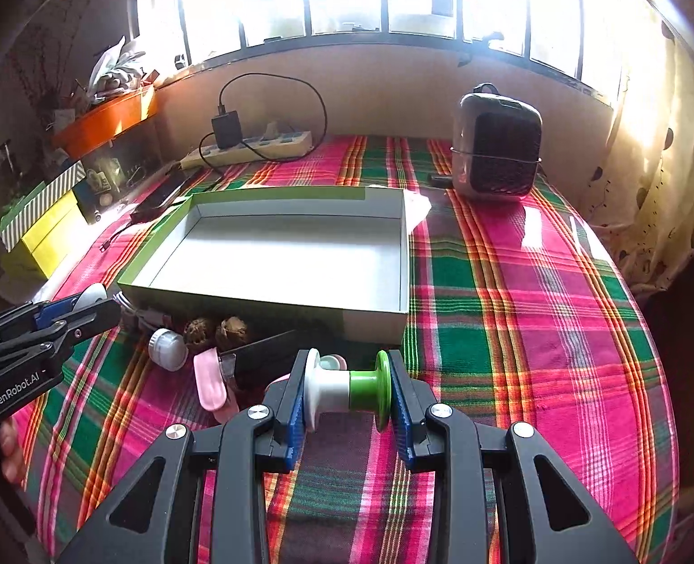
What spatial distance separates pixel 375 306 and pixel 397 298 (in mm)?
18

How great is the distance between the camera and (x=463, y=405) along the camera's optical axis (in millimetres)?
145

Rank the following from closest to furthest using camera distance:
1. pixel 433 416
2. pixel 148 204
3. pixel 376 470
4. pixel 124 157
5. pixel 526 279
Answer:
1. pixel 433 416
2. pixel 376 470
3. pixel 526 279
4. pixel 148 204
5. pixel 124 157

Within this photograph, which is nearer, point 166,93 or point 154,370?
point 154,370

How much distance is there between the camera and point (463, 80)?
0.381 m

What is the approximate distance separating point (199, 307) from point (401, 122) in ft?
1.601

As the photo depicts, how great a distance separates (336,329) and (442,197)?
0.756 ft

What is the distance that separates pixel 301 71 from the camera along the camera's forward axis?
1.361ft

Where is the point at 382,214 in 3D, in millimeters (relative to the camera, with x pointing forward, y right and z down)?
(272, 35, -68)

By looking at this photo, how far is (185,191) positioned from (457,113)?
409mm

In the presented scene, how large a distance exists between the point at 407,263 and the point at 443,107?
43.2 centimetres

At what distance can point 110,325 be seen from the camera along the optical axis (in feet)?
0.412

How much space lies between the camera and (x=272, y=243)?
25.8 cm

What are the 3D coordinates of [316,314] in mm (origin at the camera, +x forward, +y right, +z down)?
(163, -18, 19)

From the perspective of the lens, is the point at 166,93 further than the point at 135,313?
Yes

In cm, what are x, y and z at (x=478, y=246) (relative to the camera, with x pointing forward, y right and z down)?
(24.4, 12.6, -3.5)

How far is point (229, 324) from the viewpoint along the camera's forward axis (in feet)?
0.524

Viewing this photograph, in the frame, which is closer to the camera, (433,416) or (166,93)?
(433,416)

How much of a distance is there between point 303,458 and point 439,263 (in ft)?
0.607

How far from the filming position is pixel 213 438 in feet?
0.222

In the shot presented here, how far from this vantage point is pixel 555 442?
0.116m

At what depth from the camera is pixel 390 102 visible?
0.444 metres

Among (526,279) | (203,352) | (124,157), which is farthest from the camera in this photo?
(124,157)
